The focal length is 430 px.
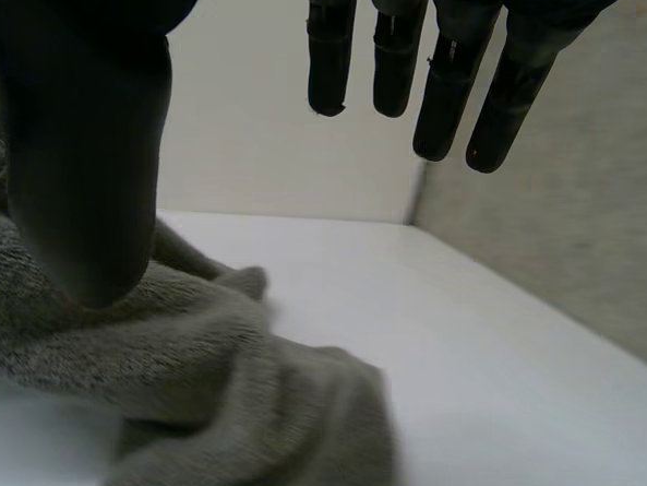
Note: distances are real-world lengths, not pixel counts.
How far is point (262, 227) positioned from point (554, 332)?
456 mm

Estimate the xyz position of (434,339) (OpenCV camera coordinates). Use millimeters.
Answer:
(122, 106, 474)

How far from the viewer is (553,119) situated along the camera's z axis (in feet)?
2.112

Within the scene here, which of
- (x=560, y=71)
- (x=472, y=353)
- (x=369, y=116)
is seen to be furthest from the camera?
(x=369, y=116)

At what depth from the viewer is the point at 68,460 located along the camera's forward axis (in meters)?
0.244

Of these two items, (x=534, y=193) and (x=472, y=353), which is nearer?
(x=472, y=353)

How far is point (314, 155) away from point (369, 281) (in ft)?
0.954

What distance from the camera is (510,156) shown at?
711mm

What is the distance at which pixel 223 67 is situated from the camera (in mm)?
655

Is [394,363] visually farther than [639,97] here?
No

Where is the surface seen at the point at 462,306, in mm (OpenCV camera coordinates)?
(183, 84, 572)

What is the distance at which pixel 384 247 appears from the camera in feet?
2.440

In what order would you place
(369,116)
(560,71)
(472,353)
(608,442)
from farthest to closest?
(369,116)
(560,71)
(472,353)
(608,442)

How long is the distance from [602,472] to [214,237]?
0.517 meters

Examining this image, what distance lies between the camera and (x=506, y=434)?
0.351 m

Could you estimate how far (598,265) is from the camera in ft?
1.909

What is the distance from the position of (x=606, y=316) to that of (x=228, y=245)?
52.2 cm

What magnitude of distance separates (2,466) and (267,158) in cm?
58.2

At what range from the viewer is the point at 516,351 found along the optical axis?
488 millimetres

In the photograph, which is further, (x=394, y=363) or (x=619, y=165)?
(x=619, y=165)

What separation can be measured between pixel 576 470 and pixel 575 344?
0.241 meters

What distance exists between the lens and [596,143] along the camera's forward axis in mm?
588

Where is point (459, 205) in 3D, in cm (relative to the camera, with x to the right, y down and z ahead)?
(25.6, -7.0, 81.0)
